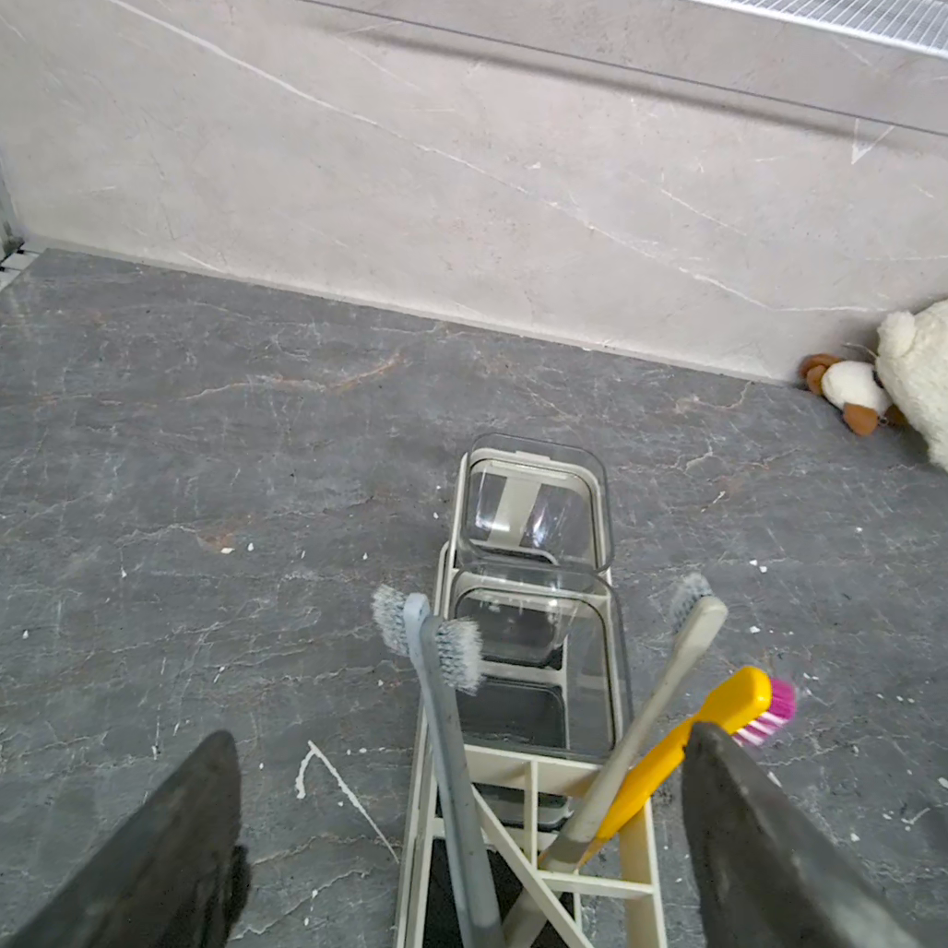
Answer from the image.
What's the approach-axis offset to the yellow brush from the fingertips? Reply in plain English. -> The approach depth from the fingertips to the yellow brush is about 6.0 cm.
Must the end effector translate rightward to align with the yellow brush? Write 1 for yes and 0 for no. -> 1
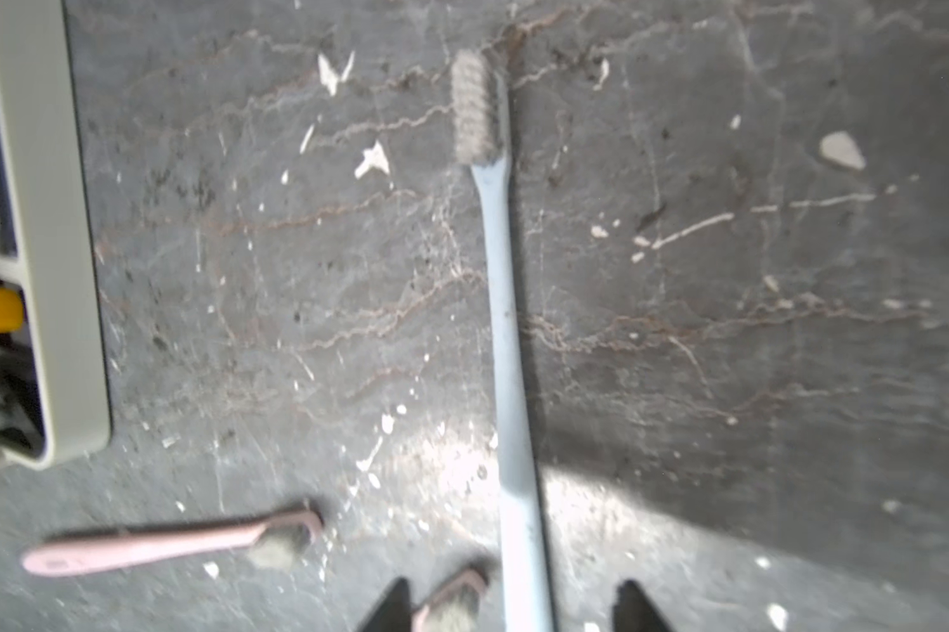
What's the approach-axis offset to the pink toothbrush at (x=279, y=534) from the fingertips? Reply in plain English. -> The approach depth from the fingertips to the pink toothbrush at (x=279, y=534) is about 3.8 cm.
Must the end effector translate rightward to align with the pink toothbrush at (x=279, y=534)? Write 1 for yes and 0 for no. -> 0
